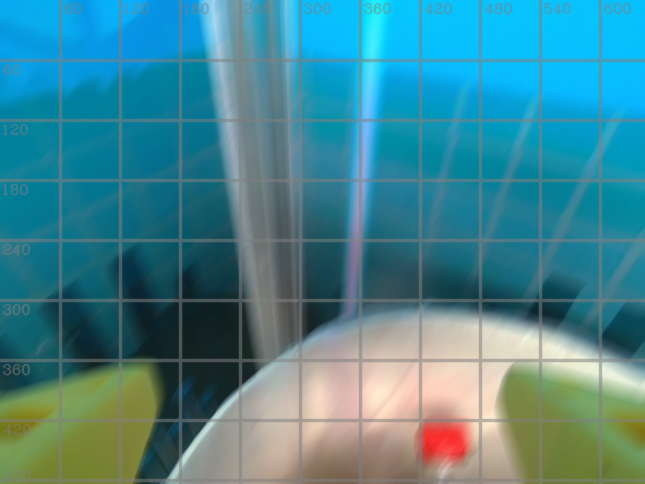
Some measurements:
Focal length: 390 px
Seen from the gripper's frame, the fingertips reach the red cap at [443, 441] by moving 7.1 cm right, 14.2 cm down and 8.9 cm forward.
